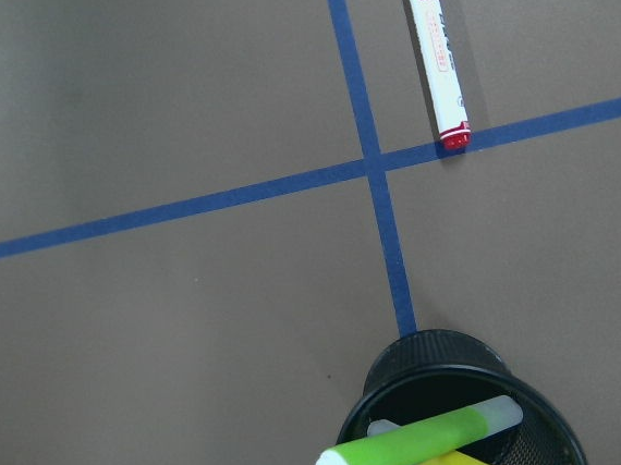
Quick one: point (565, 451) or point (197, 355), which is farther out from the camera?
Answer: point (197, 355)
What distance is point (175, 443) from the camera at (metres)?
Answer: 0.30
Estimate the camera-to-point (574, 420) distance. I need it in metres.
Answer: 0.26
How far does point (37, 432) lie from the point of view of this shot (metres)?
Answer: 0.32
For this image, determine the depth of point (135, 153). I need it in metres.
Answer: 0.31
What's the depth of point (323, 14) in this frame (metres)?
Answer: 0.29
